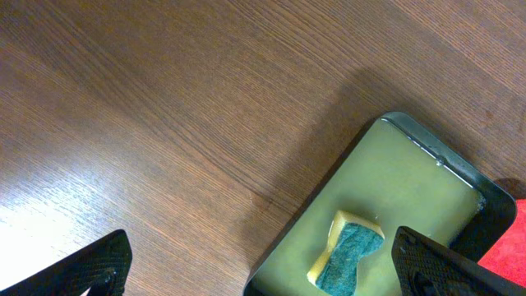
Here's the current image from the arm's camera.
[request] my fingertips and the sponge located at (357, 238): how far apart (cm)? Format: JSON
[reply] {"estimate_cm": 23.4}
